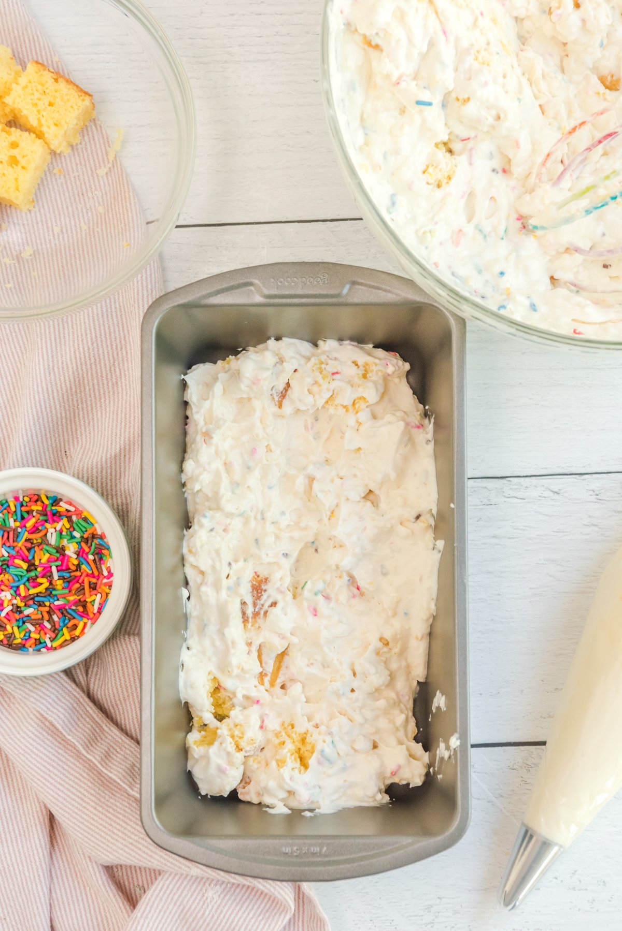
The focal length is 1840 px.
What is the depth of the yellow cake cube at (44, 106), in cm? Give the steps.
Edge pixels: (10, 90), (79, 140)
Physical size ~ 3.8 cm
Size in pixels = sqrt((79 - 10)**2 + (140 - 90)**2) = 85 px
Depth = focal length * physical size / size in pixels = 1840 * 3.8 / 85 = 82.3 cm
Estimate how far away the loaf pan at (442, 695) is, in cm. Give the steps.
Edge pixels: (307, 261), (303, 878)
Physical size ~ 26.5 cm
Size in pixels = sqrt((307 - 303)**2 + (878 - 261)**2) = 617 px
Depth = focal length * physical size / size in pixels = 1840 * 26.5 / 617 = 79.0 cm
